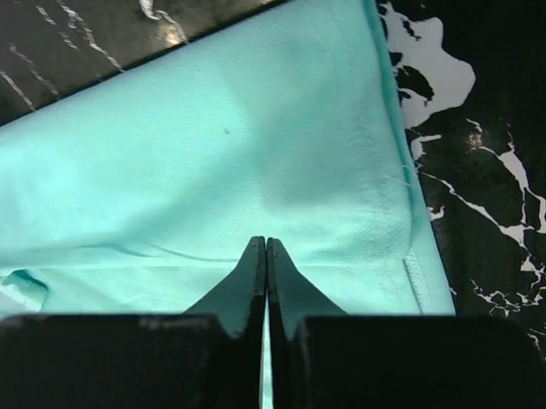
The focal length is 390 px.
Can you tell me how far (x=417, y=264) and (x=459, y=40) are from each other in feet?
0.333

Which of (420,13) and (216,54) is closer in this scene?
(420,13)

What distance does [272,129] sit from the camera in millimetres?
154

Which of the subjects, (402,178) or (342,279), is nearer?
(402,178)

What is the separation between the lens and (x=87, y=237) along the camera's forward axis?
269mm

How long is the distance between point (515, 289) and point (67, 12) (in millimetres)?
222

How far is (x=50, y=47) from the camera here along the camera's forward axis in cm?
17.0

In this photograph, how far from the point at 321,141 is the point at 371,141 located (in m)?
0.019

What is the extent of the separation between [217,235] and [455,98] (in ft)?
0.446

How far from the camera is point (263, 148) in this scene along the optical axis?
162 mm

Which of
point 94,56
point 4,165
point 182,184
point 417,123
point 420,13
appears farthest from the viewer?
point 4,165

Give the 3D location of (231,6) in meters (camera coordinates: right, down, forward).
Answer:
(-0.014, -0.067, 0.129)

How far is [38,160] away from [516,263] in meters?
0.255

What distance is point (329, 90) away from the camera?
135 millimetres

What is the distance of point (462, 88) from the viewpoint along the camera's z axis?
0.398ft

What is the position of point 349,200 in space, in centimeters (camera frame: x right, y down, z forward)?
(3.2, -0.2, 16.3)

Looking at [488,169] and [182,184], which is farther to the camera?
[182,184]

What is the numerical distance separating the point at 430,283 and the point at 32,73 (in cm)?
21.6

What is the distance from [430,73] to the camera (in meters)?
0.121

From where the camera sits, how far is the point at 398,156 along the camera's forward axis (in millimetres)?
144

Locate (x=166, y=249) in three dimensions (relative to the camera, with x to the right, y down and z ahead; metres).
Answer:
(-0.066, 0.028, 0.241)

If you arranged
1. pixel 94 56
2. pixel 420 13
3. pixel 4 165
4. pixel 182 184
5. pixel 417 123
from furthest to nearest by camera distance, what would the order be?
pixel 4 165, pixel 182 184, pixel 94 56, pixel 417 123, pixel 420 13

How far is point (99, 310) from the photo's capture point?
36.7cm
